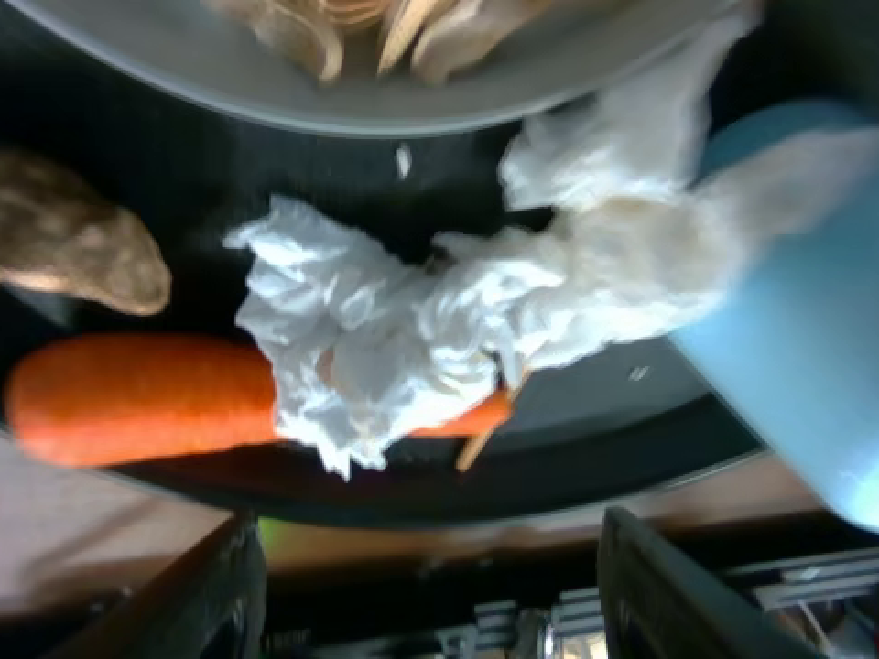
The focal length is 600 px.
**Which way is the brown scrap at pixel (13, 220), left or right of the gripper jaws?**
Left!

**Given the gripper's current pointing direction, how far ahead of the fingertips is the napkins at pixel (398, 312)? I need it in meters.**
0.070 meters from the fingertips.

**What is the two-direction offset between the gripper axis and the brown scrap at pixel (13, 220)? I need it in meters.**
The gripper should go 0.084 meters left and 0.040 meters up.

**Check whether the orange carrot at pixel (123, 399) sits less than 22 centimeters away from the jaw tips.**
Yes.

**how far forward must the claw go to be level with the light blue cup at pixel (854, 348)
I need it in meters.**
Around 0.040 meters to go.

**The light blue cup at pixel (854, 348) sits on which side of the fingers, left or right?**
The answer is right.

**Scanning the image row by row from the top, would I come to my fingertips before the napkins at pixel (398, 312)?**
No.

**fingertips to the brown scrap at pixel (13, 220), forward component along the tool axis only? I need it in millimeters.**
That'd be 43 millimeters.

